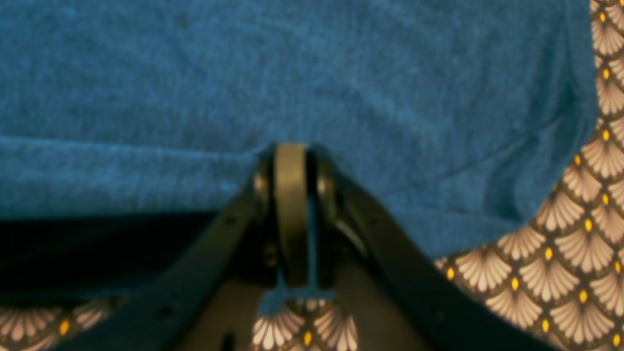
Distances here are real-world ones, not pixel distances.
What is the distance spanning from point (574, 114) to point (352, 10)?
0.143 metres

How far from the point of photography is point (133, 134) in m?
0.169

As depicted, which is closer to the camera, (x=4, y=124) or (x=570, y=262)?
(x=4, y=124)

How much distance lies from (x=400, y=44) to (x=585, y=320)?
187 mm

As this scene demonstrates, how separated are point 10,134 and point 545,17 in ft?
0.998

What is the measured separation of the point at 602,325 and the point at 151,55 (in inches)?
11.24

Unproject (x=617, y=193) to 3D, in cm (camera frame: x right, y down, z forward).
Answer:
(18.2, 1.1, 20.6)

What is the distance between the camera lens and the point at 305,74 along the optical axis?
188 mm

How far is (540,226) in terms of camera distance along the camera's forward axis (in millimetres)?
195

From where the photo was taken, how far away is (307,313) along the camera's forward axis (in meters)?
0.171

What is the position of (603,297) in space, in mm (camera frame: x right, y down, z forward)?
(165, 70, 193)

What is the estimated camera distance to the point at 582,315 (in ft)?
0.625

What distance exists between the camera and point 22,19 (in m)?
0.171

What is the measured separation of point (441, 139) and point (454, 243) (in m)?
0.057

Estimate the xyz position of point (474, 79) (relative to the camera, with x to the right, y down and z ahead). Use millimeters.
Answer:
(93, -55, 203)

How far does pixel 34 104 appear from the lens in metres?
0.166

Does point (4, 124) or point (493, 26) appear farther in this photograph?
point (493, 26)

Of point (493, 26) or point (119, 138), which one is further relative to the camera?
point (493, 26)

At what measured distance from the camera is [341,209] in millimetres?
89

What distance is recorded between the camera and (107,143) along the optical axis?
16.7 cm

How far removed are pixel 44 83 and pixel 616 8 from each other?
34.1 centimetres
